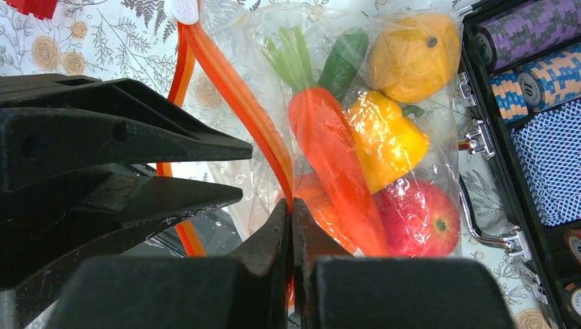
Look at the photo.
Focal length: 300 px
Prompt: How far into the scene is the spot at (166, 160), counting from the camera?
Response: about 14 centimeters

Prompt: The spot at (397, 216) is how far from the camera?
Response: about 22 centimeters

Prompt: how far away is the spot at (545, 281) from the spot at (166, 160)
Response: about 31 centimeters

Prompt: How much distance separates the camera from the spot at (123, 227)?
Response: about 13 centimeters

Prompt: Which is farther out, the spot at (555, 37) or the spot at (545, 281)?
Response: the spot at (545, 281)

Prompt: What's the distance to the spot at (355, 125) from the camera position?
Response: about 23 centimeters

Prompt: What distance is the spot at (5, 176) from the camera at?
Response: about 8 centimeters

